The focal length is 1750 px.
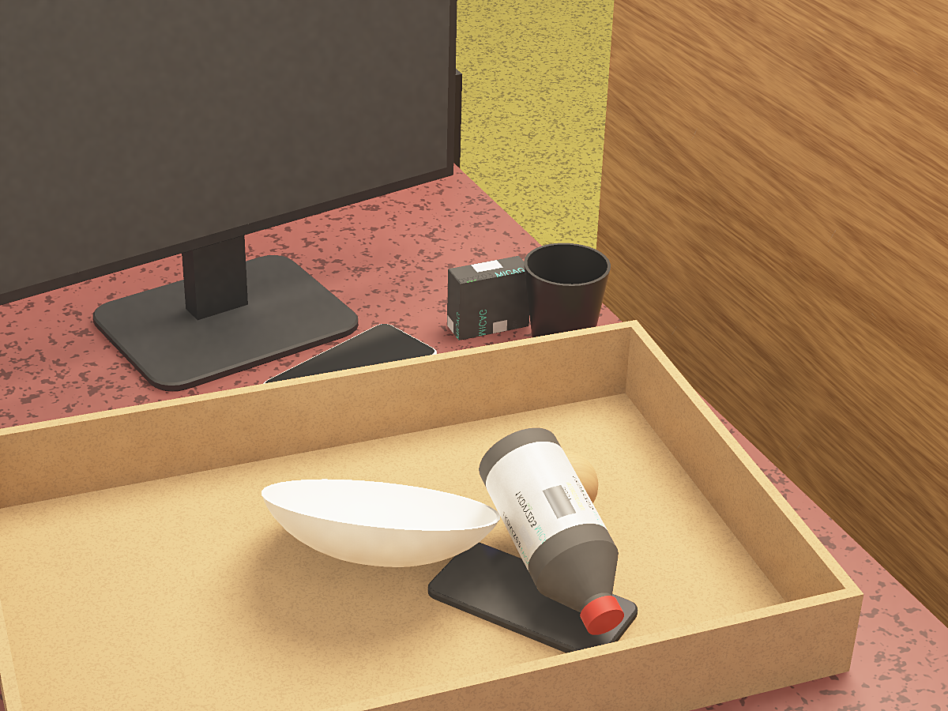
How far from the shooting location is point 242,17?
154.7 centimetres

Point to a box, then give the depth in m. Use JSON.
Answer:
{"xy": [487, 298], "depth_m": 1.673}

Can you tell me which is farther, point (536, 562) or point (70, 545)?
point (70, 545)

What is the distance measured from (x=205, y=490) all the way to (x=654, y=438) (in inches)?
15.62

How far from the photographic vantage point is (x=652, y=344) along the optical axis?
60.99 inches

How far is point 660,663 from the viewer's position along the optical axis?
1.231 m

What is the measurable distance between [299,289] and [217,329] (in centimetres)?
10.7

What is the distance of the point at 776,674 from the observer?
128.1 centimetres

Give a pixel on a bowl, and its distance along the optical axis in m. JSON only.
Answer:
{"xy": [381, 513], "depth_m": 1.444}

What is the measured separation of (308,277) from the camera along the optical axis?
1.761 m

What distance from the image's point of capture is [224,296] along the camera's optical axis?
1693mm

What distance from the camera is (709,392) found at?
201.4 cm

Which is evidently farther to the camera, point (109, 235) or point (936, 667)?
point (109, 235)

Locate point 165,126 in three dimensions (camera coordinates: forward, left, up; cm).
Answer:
(155.3, 27.4, 20.4)

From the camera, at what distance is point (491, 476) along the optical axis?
4.484ft

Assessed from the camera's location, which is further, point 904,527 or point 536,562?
point 904,527

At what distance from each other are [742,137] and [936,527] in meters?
0.453

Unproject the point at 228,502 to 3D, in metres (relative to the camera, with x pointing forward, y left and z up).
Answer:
(1.458, 0.205, -0.122)

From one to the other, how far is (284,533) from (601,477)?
0.910 feet
